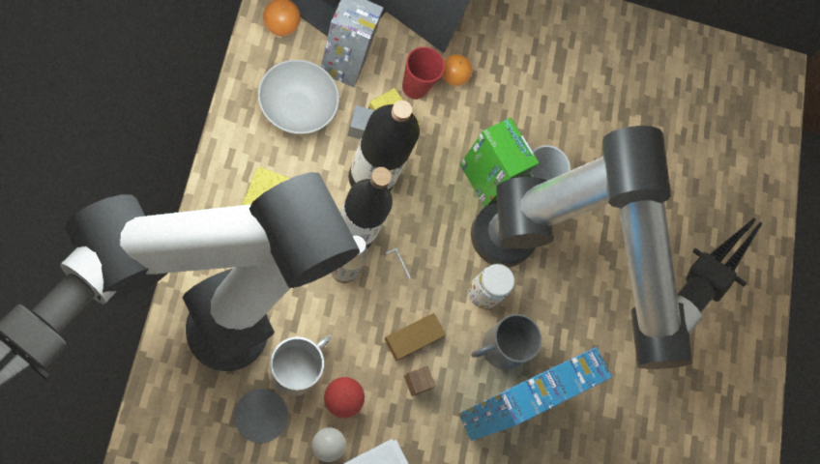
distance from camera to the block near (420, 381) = 1.65 meters
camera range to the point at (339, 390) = 1.60 meters
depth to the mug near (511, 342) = 1.74 meters
